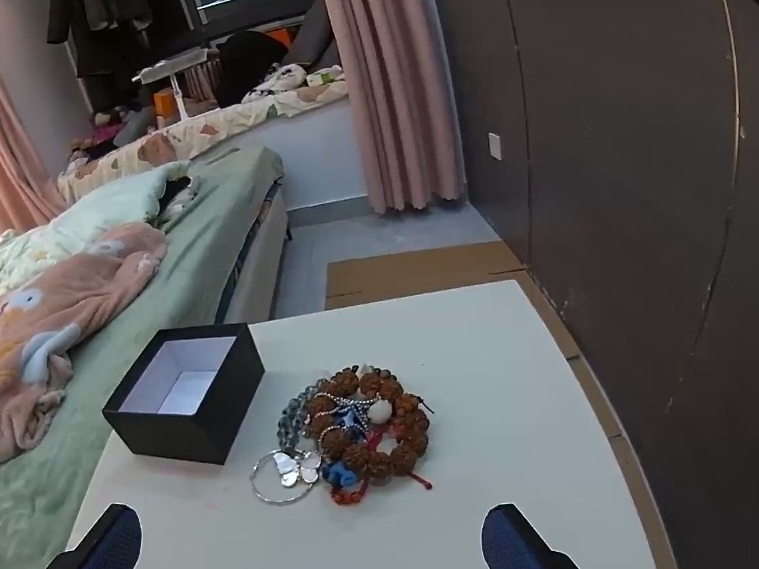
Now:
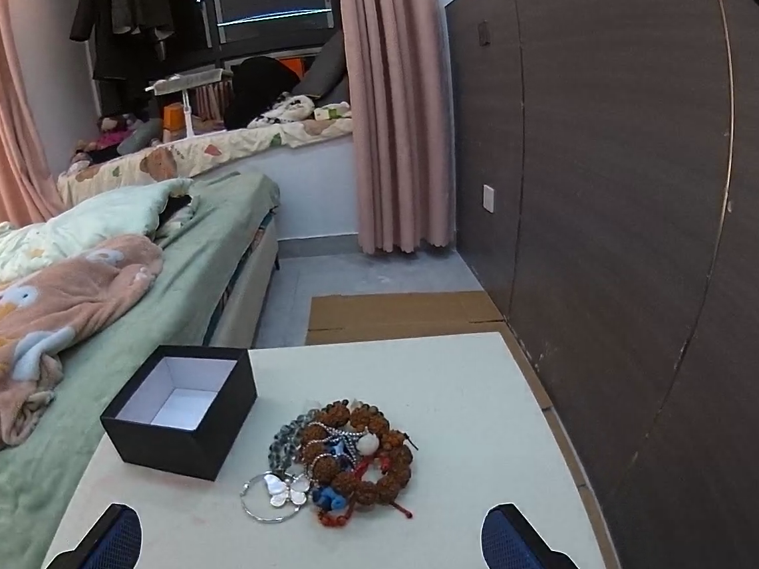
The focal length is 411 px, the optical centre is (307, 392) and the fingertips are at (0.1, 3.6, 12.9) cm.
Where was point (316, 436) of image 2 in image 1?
[323, 407]
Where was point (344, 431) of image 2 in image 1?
[353, 400]
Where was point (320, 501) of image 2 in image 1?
[329, 478]
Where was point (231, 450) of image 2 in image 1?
[239, 430]
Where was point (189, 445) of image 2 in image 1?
[191, 430]
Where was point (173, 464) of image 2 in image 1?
[180, 451]
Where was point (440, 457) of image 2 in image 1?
[458, 419]
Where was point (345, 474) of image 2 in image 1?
[356, 446]
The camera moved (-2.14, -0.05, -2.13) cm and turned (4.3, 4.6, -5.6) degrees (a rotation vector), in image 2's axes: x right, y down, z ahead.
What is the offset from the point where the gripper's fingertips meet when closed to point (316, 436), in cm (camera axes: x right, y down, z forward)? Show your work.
Same point in image 1: (323, 407)
Lens distortion: small
Without the rotation = (323, 407) rotated by (-4.3, -4.6, 5.6) degrees = (287, 438)
Parallax in x = 287 - 316 = -29 px
Pixels from centre = 287 - 307 = -20 px
Depth = (focal length * move right - pixels from centre * move ahead) / parallax = (411 * (-2.14) - (-20) * (-2.13)) / (-29) = (-879.54 - 42.6) / (-29) = -922.14 / (-29) = 31.8 cm
Right of the camera = (x - centre x) * depth / focal length = (316 - 307) * 31.8 / 411 = 0.7 cm
Down from the camera = (y - centre y) * depth / focal length = (436 - 392) * 31.8 / 411 = 3.4 cm
From the fingertips = (right, down, depth) - fingertips = (0.7, 3.4, 31.8) - (0.1, 3.6, 12.9) = (0.6, -0.2, 18.9) cm
Between the fingers? no
